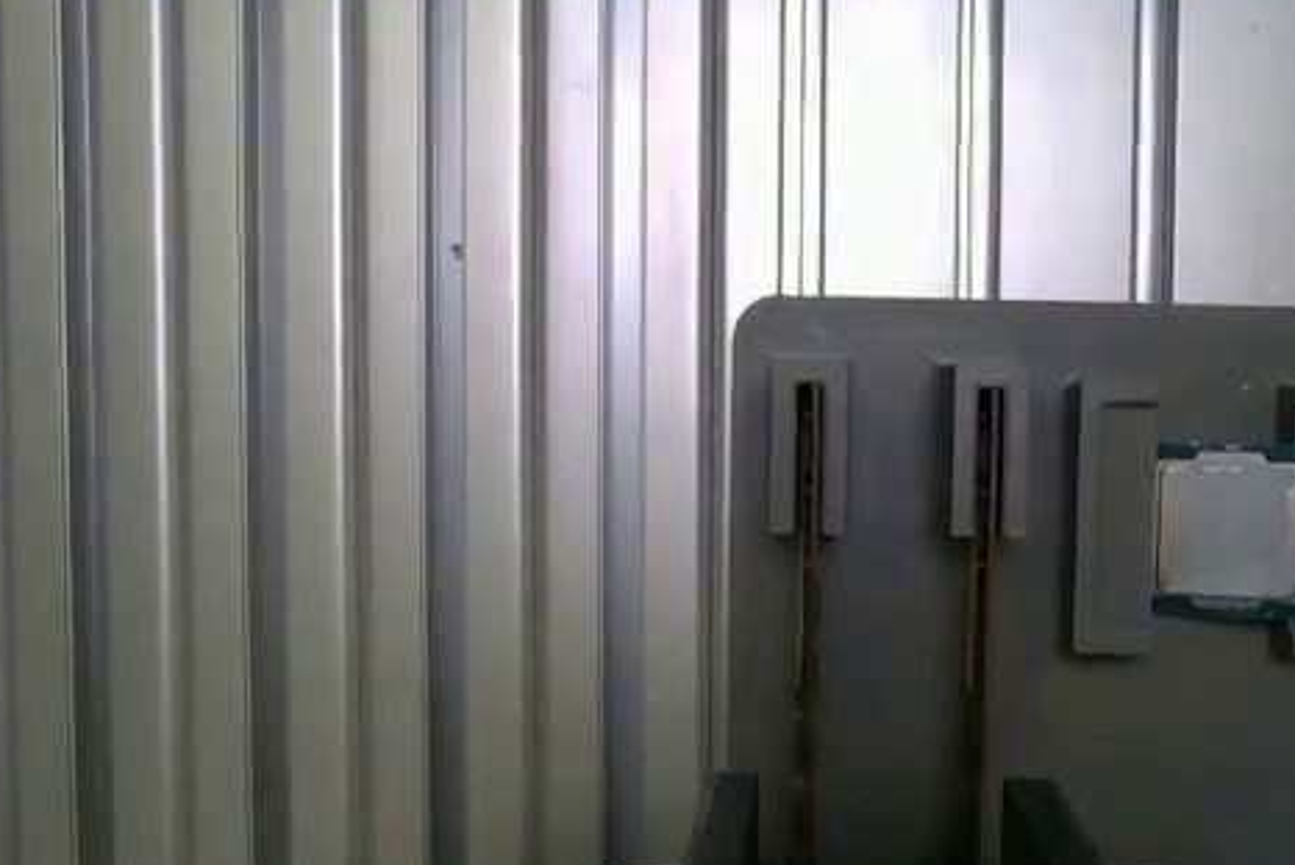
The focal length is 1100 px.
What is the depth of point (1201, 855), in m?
0.243
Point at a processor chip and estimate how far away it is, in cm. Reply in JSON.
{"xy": [1238, 510], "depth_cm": 23.1}
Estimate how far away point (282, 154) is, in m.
0.241
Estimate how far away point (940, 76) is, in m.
0.242
